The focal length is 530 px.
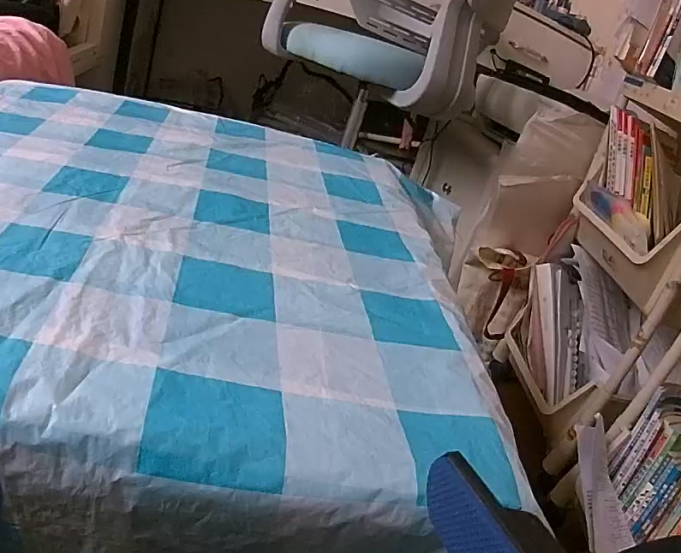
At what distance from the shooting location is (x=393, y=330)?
0.30 m

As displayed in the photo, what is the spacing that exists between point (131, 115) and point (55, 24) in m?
0.59

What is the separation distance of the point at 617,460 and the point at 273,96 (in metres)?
1.35

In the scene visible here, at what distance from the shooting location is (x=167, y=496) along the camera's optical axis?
0.18 m

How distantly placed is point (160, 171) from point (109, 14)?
2.855ft

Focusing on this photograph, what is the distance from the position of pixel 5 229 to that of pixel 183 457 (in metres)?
0.19

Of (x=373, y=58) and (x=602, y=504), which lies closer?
(x=602, y=504)

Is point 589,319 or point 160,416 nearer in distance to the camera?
point 160,416

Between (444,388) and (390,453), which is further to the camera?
(444,388)

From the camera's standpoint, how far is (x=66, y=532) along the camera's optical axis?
0.18m

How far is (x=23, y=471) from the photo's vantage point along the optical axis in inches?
6.44

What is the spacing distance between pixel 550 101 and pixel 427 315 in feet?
2.72

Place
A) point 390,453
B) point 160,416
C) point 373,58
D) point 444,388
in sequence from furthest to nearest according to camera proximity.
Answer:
point 373,58, point 444,388, point 390,453, point 160,416

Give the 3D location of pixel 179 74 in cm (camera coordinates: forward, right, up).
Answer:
(159.0, -49.8, 67.3)

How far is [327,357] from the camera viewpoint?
262 mm

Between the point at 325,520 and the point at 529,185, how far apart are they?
893 mm

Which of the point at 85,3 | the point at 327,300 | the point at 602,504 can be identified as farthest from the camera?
the point at 85,3

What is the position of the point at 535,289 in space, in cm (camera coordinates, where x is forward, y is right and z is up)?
(96.3, 37.7, -1.9)

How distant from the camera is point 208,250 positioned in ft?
1.05

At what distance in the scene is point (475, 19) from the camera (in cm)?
79.4

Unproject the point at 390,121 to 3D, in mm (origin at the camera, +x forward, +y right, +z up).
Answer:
(1697, 179, 510)

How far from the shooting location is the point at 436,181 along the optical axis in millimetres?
1309

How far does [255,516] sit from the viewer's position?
184 millimetres
